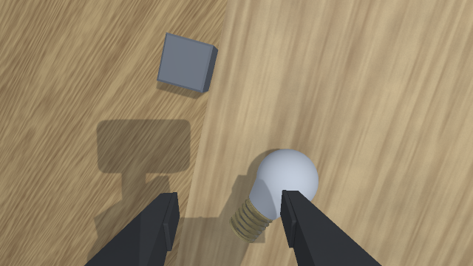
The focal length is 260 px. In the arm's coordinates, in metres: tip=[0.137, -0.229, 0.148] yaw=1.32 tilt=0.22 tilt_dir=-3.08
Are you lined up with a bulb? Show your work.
Bulb: at (269, 191)
Spot straight below the gripper: (236, 155)
Offset right in the picture ≈ 0.024 m
Offset up in the picture ≈ -0.013 m
Picture right, in the arm's axes = (cos(yaw), sin(yaw)) = (cos(1.32), sin(1.32)) = (0.248, 0.969)
Picture up, in the arm's axes = (-sin(yaw), cos(yaw)) = (-0.969, 0.248)
Move = offset right · picture right + offset up · picture up = 0.024 · (0.248, 0.969) + (-0.013) · (-0.969, 0.248) = (0.019, 0.020) m
Goal = tip + move = (0.137, -0.229) + (0.019, 0.020) = (0.156, -0.209) m
Distance to move = √(0.019² + 0.020²) = 0.028 m
Lined up (within 0.02 m)? 0.028 ≥ 0.02, so no
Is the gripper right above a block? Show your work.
Block: at (187, 63)
Spot straight below the gripper: (236, 155)
Offset right in the picture ≈ -0.031 m
Offset up in the picture ≈ 0.073 m
Picture right, in the arm's axes = (cos(yaw), sin(yaw)) = (cos(1.32), sin(1.32)) = (0.248, 0.969)
Picture up, in the arm's axes = (-sin(yaw), cos(yaw)) = (-0.969, 0.248)
Move = offset right · picture right + offset up · picture up = -0.031 · (0.248, 0.969) + 0.073 · (-0.969, 0.248) = (-0.078, -0.012) m
Goal = tip + move = (0.137, -0.229) + (-0.078, -0.012) = (0.059, -0.241) m
Distance to move = √((-0.078)² + (-0.012)²) = 0.079 m
Lined up (within 0.02 m)? 0.079 ≥ 0.02, so no
